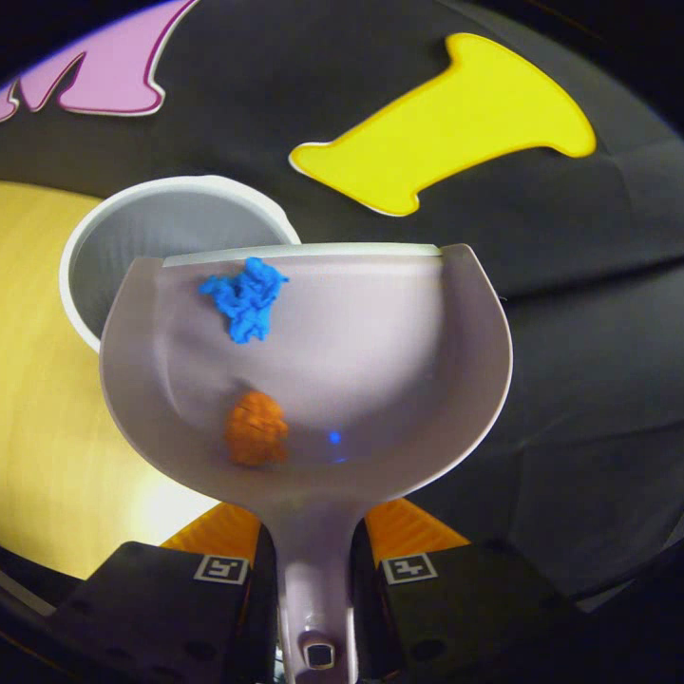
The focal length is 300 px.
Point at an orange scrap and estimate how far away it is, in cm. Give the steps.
Position in the image: (256, 428)
Endpoints: (225, 428), (288, 428)
Apparent size = 288 − 225 = 63 px
True size ≈ 3.3 cm
Distance = focal length × true size ÷ apparent size = 300 × 3.3 ÷ 63 = 15.7 cm
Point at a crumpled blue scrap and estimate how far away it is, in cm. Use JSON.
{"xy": [245, 296], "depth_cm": 16.3}
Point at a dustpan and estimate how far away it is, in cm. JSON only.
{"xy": [311, 380], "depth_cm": 16.3}
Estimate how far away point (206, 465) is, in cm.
13.0
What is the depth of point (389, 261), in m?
0.168
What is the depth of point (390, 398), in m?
0.161
